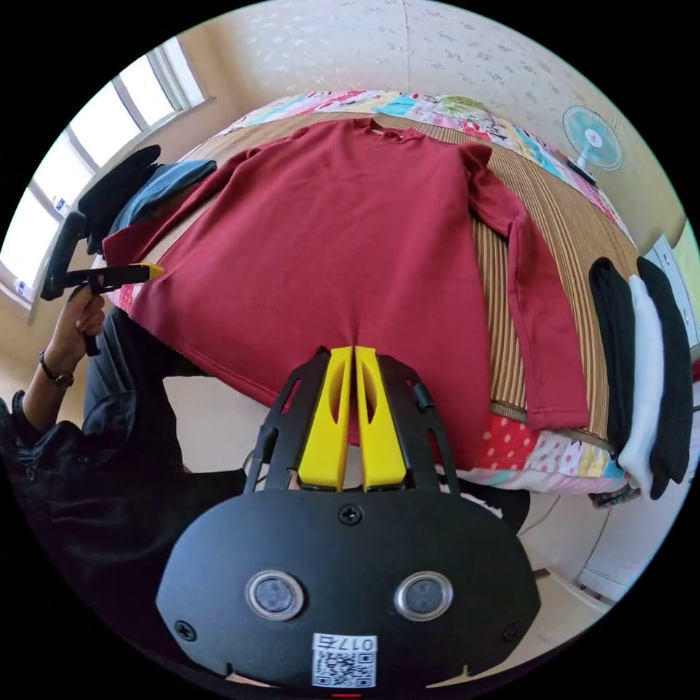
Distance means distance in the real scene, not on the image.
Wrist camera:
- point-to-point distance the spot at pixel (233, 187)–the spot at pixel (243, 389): 33cm
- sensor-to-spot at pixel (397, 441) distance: 7cm
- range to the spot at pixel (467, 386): 15cm
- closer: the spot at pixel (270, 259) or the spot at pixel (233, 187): the spot at pixel (270, 259)
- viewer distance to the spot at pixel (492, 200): 20cm
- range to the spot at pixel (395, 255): 19cm
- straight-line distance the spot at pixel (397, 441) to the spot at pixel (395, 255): 18cm
